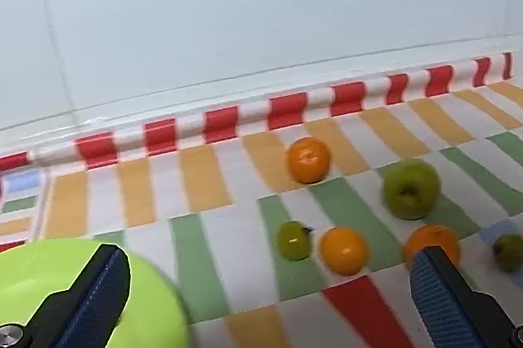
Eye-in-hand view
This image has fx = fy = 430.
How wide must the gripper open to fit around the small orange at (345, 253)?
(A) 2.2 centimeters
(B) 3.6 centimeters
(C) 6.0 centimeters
B
